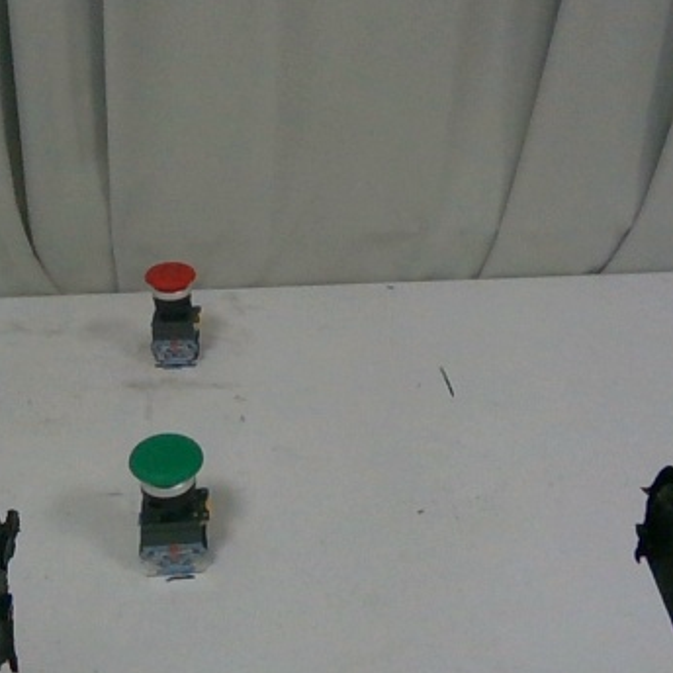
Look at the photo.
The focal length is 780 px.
Q1. Counting pixel rows from the top of the image, which of the red-capped button seen at (169, 278) or the green button seen at (165, 460) has the higher row index?
A1. the green button

Q2. If a spotlight crossed the photo starting at the left edge, would it light the green button seen at (165, 460) before or after lighting the centre?
A2. before

